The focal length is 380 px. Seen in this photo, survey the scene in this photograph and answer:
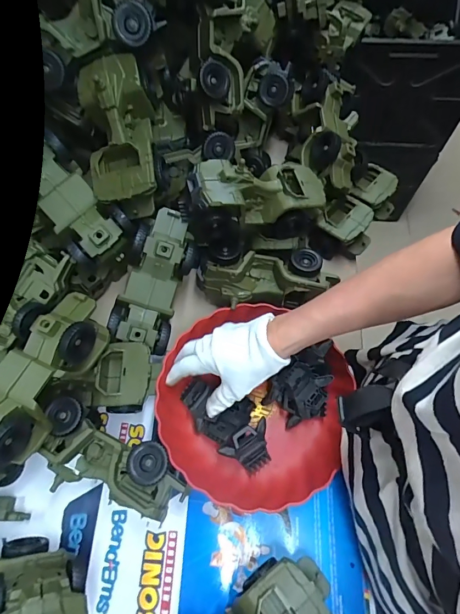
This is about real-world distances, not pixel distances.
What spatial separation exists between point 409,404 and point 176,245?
0.33 metres

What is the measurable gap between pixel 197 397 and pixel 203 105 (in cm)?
38.2

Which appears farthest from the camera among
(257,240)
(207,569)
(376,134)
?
(376,134)

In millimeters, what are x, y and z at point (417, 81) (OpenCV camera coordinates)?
(480, -577, 974)

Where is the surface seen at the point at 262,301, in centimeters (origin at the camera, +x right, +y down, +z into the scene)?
(4.4, -0.8, 52.0)

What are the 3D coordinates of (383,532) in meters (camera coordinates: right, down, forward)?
(0.132, 0.195, 0.328)

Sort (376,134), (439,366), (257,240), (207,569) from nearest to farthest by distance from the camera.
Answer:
(439,366) < (207,569) < (257,240) < (376,134)

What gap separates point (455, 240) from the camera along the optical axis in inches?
13.66

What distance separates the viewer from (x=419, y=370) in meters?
0.30

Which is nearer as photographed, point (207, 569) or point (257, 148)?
point (207, 569)

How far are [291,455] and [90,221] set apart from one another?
38.3 centimetres

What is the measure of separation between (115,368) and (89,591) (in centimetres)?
24.7

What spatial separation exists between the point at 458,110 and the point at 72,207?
1.10 m

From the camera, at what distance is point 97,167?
44.9 cm

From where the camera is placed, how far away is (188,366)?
1.479ft

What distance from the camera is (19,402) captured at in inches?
15.16

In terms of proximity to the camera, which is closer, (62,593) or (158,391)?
(62,593)

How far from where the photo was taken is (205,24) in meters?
0.48

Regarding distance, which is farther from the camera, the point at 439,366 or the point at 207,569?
the point at 207,569

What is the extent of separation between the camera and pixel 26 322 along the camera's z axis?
42.2 centimetres

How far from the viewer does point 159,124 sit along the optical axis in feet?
1.83

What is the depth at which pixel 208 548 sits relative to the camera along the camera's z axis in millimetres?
442

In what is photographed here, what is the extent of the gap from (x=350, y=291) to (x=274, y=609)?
0.33 meters
